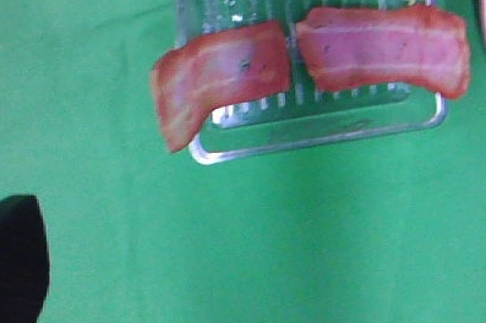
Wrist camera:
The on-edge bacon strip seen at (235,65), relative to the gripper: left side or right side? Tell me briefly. Left, judging by the image.
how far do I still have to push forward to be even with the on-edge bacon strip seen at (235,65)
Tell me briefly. Around 0.227 metres to go.
